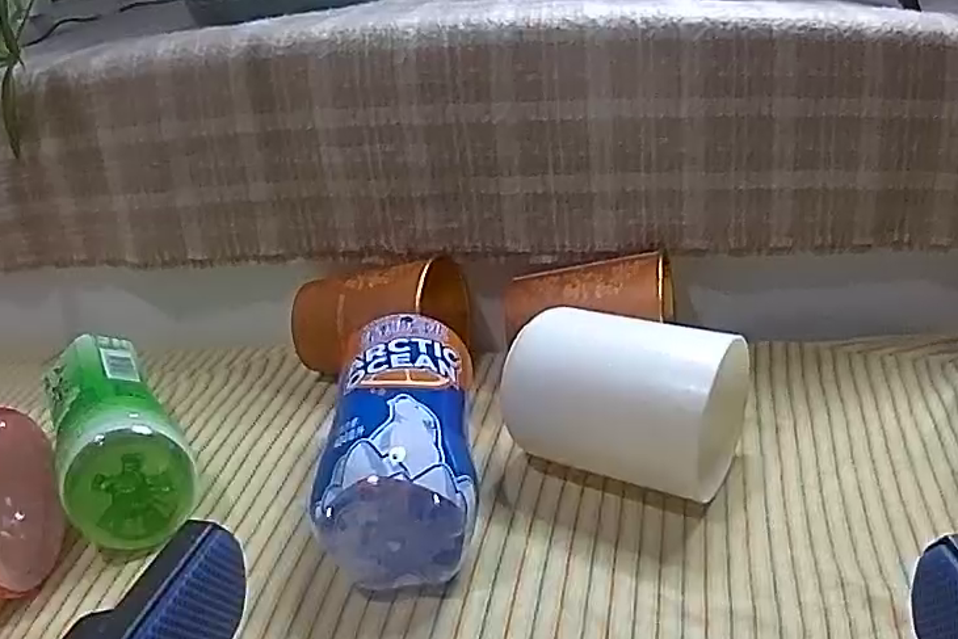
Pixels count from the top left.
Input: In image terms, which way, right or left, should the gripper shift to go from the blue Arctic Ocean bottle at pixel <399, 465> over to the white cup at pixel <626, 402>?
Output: right
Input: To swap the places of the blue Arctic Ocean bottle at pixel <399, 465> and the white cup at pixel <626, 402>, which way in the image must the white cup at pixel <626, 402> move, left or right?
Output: left
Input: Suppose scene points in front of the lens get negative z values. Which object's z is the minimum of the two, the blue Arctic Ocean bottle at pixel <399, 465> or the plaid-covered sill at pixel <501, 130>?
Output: the plaid-covered sill
